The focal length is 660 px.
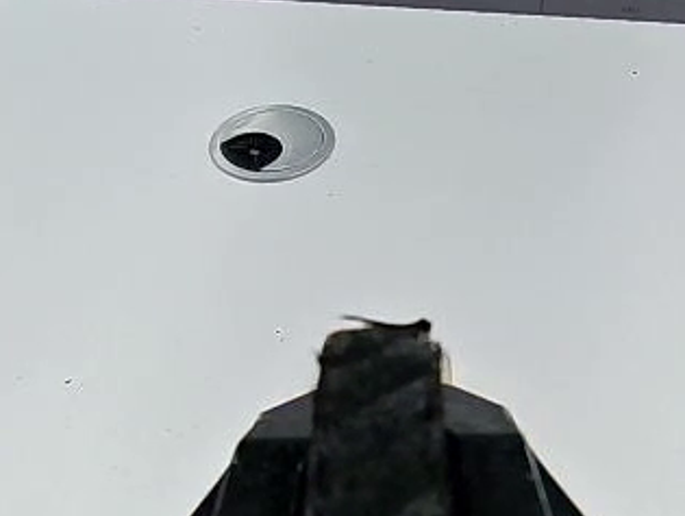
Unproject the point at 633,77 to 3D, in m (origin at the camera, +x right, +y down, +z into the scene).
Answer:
(0.131, -0.080, 0.307)

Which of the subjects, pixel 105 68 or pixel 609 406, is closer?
pixel 609 406

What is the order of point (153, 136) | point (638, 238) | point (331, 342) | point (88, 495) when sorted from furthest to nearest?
point (153, 136) > point (638, 238) > point (88, 495) > point (331, 342)

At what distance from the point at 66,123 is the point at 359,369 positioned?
11.08 inches

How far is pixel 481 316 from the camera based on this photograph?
22.3 centimetres

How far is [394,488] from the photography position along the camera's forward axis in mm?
60

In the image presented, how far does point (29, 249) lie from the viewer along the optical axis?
261 millimetres

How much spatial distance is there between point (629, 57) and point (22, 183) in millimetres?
271

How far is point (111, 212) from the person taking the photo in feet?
0.894

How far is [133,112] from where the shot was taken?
315 mm

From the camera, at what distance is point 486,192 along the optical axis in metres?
0.265

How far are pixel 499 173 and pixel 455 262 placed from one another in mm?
52

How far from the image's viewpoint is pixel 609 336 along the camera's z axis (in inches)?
8.39

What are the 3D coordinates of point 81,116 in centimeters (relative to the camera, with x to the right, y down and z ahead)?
(-11.5, -6.0, 31.7)

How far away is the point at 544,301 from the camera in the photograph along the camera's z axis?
226mm

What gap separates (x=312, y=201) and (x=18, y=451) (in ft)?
0.445

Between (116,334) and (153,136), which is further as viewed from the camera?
(153,136)
